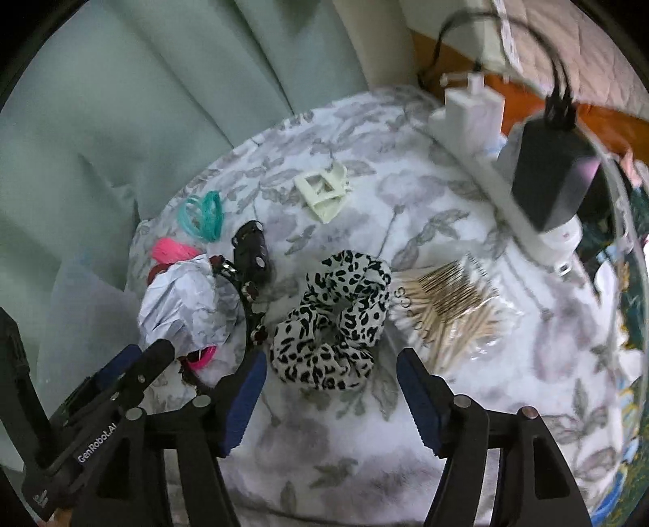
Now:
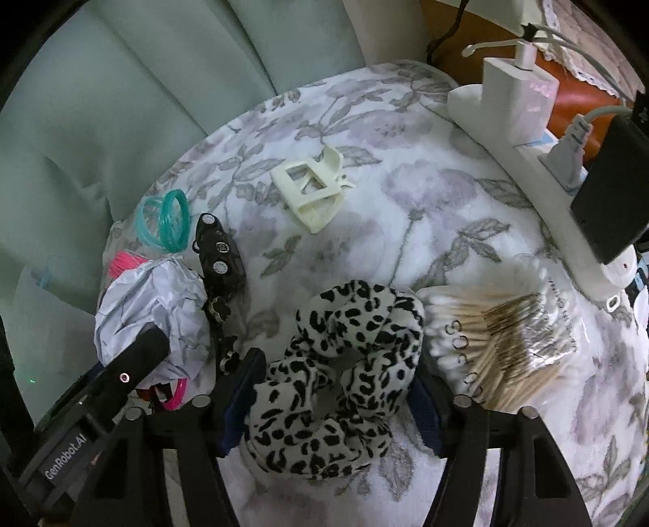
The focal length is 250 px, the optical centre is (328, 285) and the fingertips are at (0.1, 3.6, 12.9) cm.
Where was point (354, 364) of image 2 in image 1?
[343, 308]
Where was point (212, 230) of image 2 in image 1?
[257, 234]
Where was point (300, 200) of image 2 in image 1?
[315, 200]
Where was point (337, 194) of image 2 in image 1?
[342, 195]
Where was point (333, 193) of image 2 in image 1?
[339, 195]
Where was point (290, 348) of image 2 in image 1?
[303, 300]
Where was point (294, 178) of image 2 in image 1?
[311, 184]
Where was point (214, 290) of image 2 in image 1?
[246, 273]
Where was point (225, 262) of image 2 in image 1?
[262, 258]
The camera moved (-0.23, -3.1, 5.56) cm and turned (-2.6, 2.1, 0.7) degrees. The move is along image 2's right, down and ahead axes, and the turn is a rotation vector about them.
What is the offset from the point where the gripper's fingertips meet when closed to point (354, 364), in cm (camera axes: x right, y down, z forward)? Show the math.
Same point in image 1: (343, 308)
Lens distortion: small
Corrected for the turn = (343, 308) rotated by (2.6, -2.1, -0.7) degrees = (334, 296)
Shift in y = 296 - 364 = -68 px
Pixels from centre = 296 - 285 = 11 px
Depth = (focal length * move down - pixels from centre * move ahead) / shift = (250 * (-3.1) - 11 * 5.56) / (-68) = (-775 - 61.16) / (-68) = -836.16 / (-68) = 12.3 cm
Right of the camera = (x - centre x) * depth / focal length = (354 - 328) * 12.3 / 250 = 1.3 cm
Down from the camera = (y - centre y) * depth / focal length = (364 - 285) * 12.3 / 250 = 3.9 cm
Offset = (right, down, depth) - fingertips = (1.3, 3.9, 12.3) - (0.1, 3.6, 12.9) = (1.2, 0.3, -0.6) cm
Between the fingers? yes
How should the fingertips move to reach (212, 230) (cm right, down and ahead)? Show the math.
Same point in image 1: (257, 234)
Lens distortion: too large to triangulate
Depth by eye: about 17.0 cm
Right of the camera: about -8.7 cm
Down from the camera: about -4.2 cm
Offset = (right, down, depth) - fingertips = (-8.7, -4.2, 17.0) - (0.1, 3.6, 12.9) = (-8.8, -7.8, 4.1) cm
Between the fingers? no
